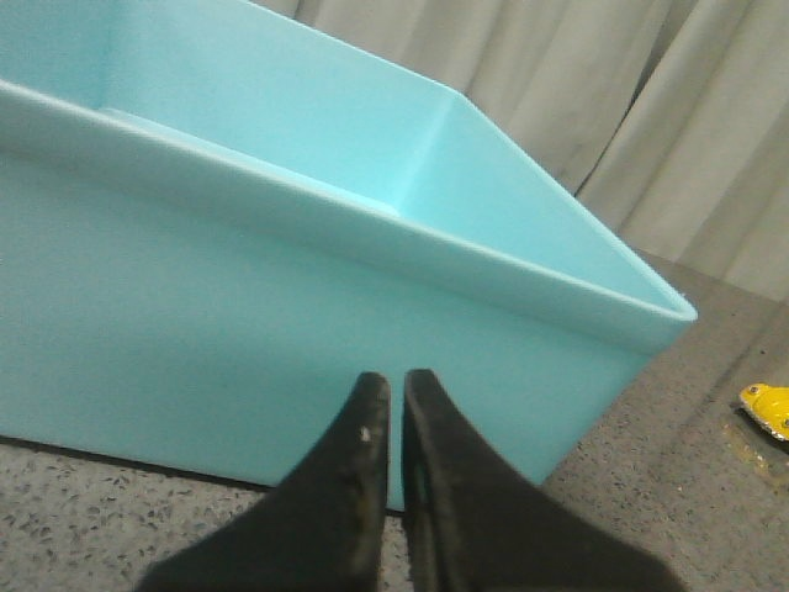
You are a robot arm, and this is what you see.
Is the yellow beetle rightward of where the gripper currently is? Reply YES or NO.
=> YES
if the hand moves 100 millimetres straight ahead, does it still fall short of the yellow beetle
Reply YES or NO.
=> YES
